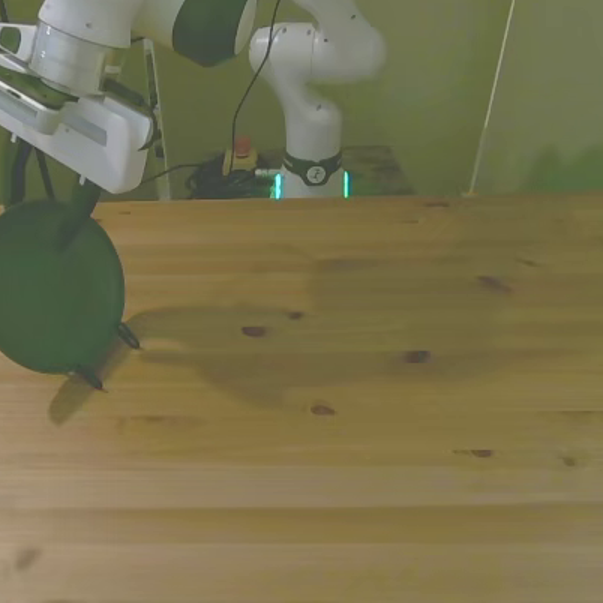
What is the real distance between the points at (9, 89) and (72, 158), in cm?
10.3
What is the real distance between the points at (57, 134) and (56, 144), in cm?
1.1
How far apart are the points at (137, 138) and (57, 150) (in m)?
0.090
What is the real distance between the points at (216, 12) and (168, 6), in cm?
4.9
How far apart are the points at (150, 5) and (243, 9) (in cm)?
9.1
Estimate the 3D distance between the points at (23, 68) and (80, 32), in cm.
8.6
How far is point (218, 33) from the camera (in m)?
0.561
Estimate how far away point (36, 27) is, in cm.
52.8
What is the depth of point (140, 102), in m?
0.534
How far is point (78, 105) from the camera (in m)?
0.552
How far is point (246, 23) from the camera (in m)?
0.575
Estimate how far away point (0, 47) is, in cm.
56.4
